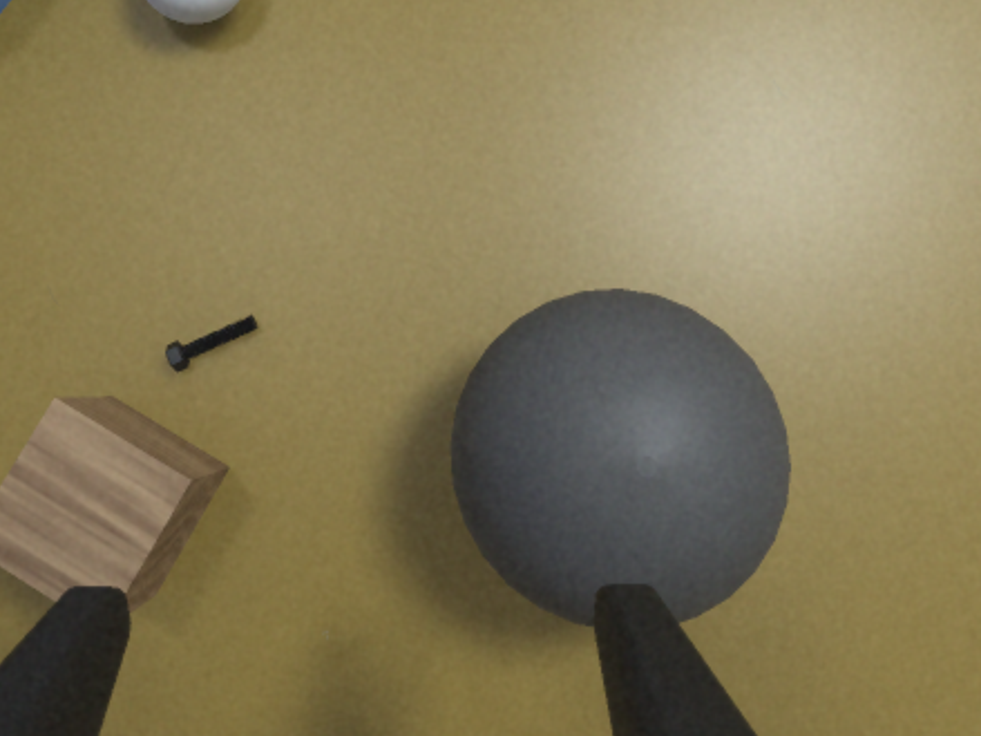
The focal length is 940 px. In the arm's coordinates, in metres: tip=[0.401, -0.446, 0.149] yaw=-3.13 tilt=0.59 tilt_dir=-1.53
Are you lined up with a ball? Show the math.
Ball: pixel (620, 455)
Spot straight below the gripper: (401, 513)
Gap right in the image ≈ 0.041 m
Gap up in the image ≈ 0.019 m
Image right, in the arm's axes = (cos(yaw), sin(yaw)) = (cos(-3.13), sin(-3.13)) = (-1.000, -0.012)
Image up, in the arm's axes = (-sin(yaw), cos(yaw)) = (0.012, -1.000)
Move = gap right × image right + gap up × image up = 0.041 × (-1.000, -0.012) + 0.019 × (0.012, -1.000) = (-0.041, -0.019) m
Goal = tip + move = (0.401, -0.446) + (-0.041, -0.019) = (0.360, -0.465) m
Distance to move = √((-0.041)² + (-0.019)²) = 0.045 m
Lined up (within 0.02 m)? 0.045 ≥ 0.02, so no
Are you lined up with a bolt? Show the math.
Bolt: pixel (206, 343)
Spot straight below the gripper: (401, 513)
Gap right in the image ≈ -0.047 m
Gap up in the image ≈ 0.041 m
Image right, in the arm's axes = (cos(yaw), sin(yaw)) = (cos(-3.13), sin(-3.13)) = (-1.000, -0.012)
Image up, in the arm's axes = (-sin(yaw), cos(yaw)) = (0.012, -1.000)
Move = gap right × image right + gap up × image up = -0.047 × (-1.000, -0.012) + 0.041 × (0.012, -1.000) = (0.047, -0.040) m
Goal = tip + move = (0.401, -0.446) + (0.047, -0.040) = (0.448, -0.486) m
Distance to move = √(0.047² + (-0.040)²) = 0.062 m
Lined up (within 0.02 m)? 0.062 ≥ 0.02, so no
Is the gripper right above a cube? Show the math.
Cube: pixel (97, 502)
Spot straight below the gripper: (401, 513)
Gap right in the image ≈ -0.060 m
Gap up in the image ≈ 0.008 m
Image right, in the arm's axes = (cos(yaw), sin(yaw)) = (cos(-3.13), sin(-3.13)) = (-1.000, -0.012)
Image up, in the arm's axes = (-sin(yaw), cos(yaw)) = (0.012, -1.000)
Move = gap right × image right + gap up × image up = -0.060 × (-1.000, -0.012) + 0.008 × (0.012, -1.000) = (0.060, -0.007) m
Goal = tip + move = (0.401, -0.446) + (0.060, -0.007) = (0.461, -0.453) m
Distance to move = √(0.060² + (-0.007)²) = 0.060 m
Lined up (within 0.02 m)? 0.060 ≥ 0.02, so no
